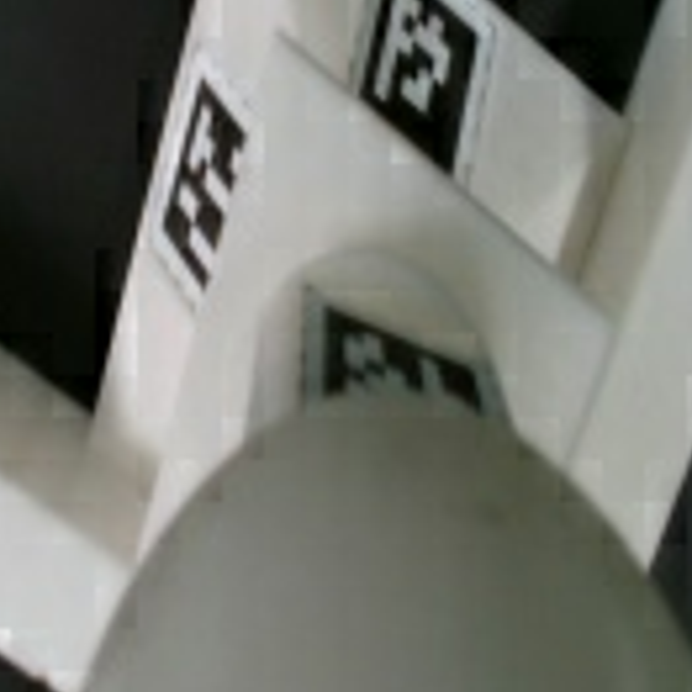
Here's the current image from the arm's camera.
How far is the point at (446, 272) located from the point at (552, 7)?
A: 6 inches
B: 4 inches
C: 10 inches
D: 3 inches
D

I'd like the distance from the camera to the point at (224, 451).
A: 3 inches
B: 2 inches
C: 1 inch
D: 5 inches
D

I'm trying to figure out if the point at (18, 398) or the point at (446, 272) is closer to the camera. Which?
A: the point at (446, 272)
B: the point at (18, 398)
A

